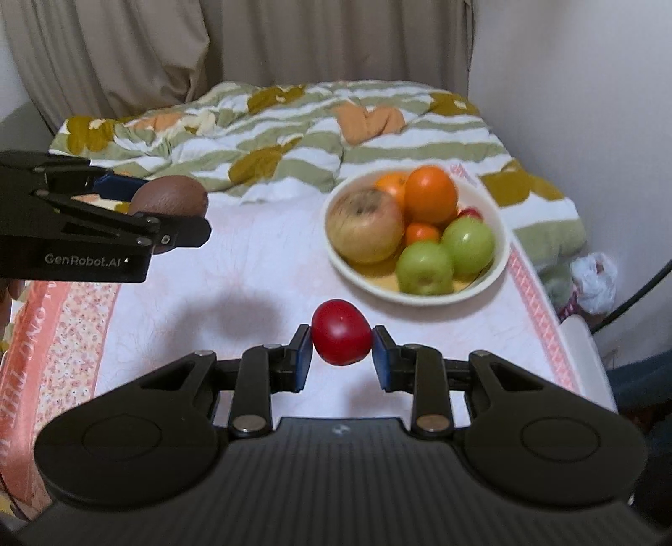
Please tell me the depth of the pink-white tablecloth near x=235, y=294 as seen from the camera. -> 307 mm
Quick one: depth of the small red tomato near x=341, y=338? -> 135 mm
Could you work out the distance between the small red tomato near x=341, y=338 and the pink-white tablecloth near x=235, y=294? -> 203 mm
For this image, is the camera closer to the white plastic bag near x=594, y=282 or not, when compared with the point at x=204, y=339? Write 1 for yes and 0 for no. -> 0
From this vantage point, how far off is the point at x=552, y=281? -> 561 mm
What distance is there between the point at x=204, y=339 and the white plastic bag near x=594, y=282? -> 827 mm
